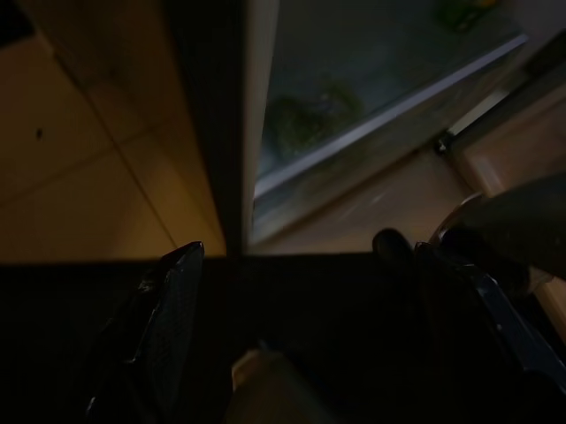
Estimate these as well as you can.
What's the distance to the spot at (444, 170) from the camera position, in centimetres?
81.6 cm from the camera.
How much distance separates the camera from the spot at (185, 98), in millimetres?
Approximately 160 mm.
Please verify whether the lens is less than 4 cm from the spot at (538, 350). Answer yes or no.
No
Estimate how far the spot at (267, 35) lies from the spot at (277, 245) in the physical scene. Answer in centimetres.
About 57.4 cm, straight-line.
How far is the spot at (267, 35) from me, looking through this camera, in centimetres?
It's roughly 14.1 cm from the lens.
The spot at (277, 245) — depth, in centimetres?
69.9 cm, roughly.
